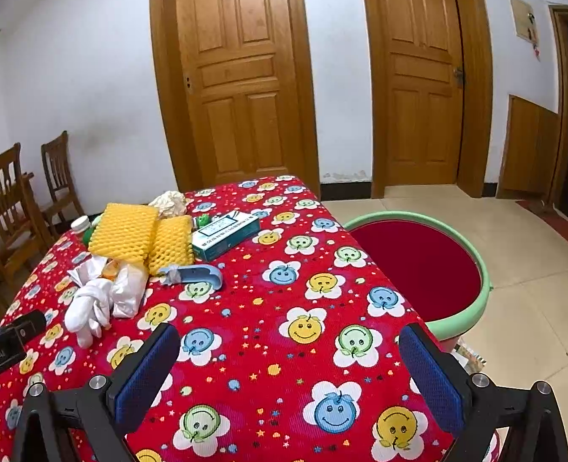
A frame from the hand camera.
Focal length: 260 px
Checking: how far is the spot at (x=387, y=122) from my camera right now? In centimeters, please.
The depth is 147.9 cm.
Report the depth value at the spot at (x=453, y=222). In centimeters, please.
136.9 cm.
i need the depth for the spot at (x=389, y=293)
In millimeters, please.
The camera is 212 mm from the spot at (x=389, y=293).
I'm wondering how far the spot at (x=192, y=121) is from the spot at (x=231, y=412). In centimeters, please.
191.3 cm
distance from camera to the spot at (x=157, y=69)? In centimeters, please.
About 130.0 cm.
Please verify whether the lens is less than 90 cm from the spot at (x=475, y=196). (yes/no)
No.
